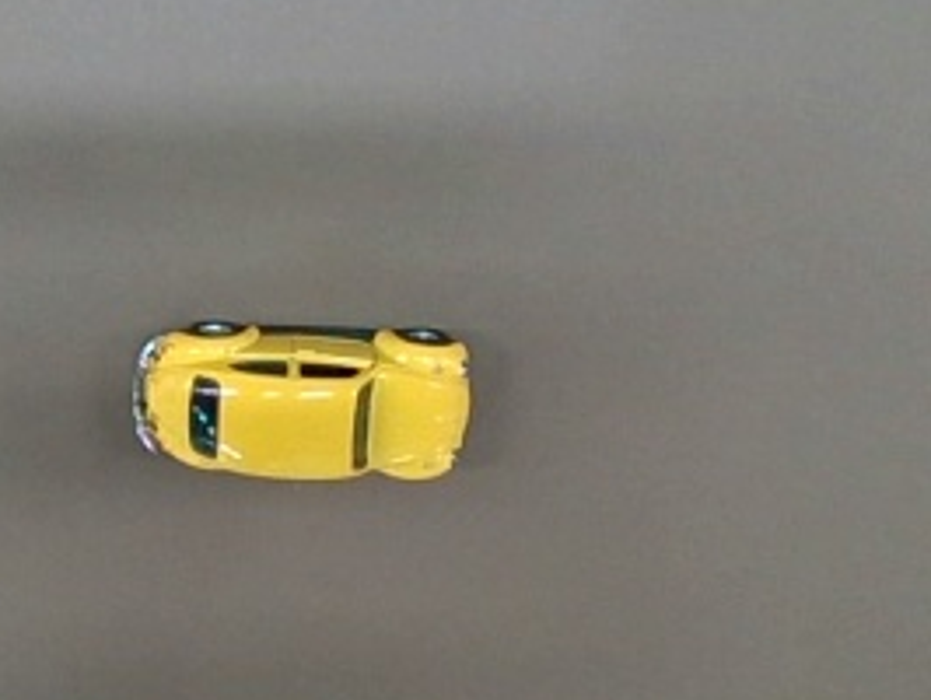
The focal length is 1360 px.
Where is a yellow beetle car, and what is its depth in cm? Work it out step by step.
Location: (229, 400)
Edge pixels: (133, 396), (466, 408)
Apparent size = √((466 − 133)² + (408 − 396)²) = 333 px
True size ≈ 10.7 cm
Depth = focal length × true size / apparent size = 1360 × 10.7 / 333 = 43.7 cm
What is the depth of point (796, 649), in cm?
48.5
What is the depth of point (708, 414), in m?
0.462
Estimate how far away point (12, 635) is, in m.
0.475
